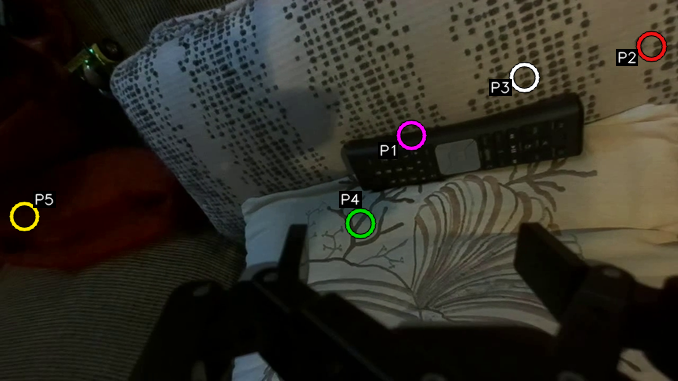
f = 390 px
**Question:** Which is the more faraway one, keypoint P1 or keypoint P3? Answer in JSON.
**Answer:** {"result": "keypoint P1"}

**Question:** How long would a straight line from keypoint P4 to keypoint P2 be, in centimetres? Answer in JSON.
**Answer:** {"result_cm": 25.8}

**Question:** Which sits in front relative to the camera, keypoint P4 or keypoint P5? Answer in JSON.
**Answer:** {"result": "keypoint P4"}

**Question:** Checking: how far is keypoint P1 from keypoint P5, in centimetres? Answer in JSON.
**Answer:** {"result_cm": 56.4}

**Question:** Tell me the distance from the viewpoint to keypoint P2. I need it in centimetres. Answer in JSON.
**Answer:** {"result_cm": 27.7}

